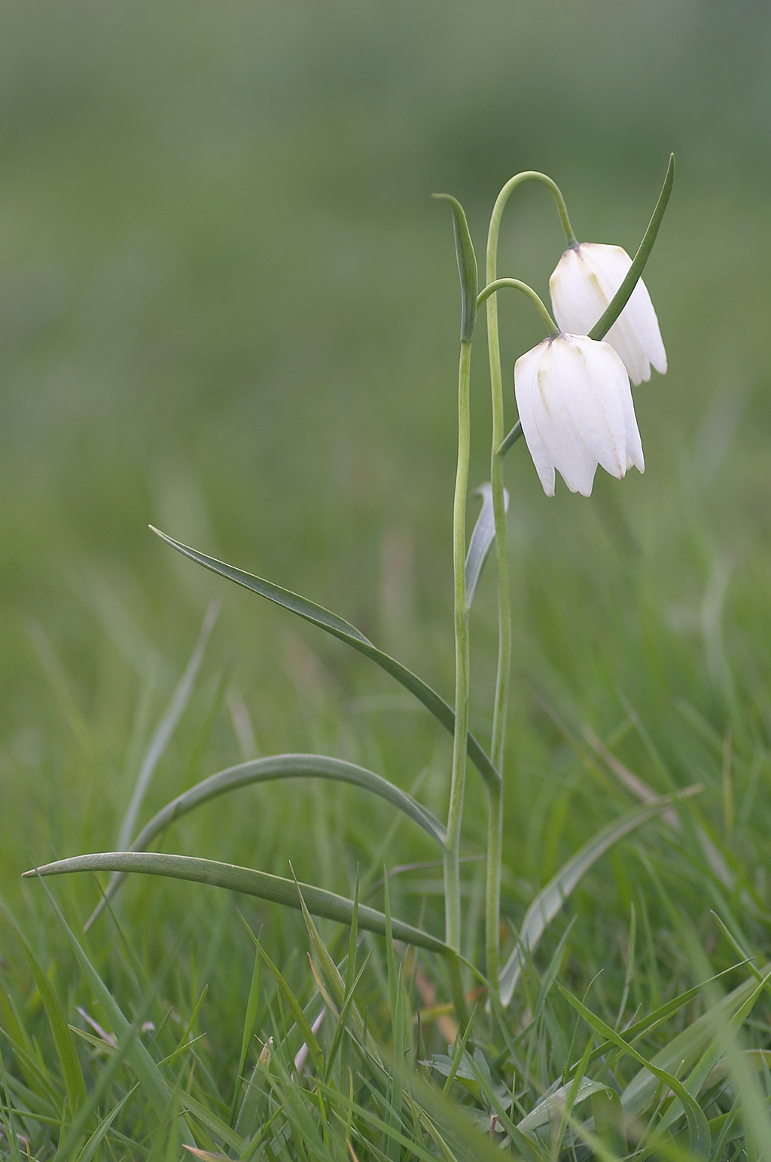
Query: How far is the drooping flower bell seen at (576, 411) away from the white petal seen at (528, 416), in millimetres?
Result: approx. 11 mm
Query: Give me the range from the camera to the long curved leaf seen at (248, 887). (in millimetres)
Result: approx. 353 mm
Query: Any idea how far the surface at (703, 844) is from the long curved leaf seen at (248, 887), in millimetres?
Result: approx. 157 mm
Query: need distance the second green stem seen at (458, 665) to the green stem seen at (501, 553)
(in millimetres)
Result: approx. 31 mm
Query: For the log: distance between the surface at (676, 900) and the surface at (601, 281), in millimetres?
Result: approx. 195 mm
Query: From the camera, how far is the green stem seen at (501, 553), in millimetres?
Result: approx. 362 mm
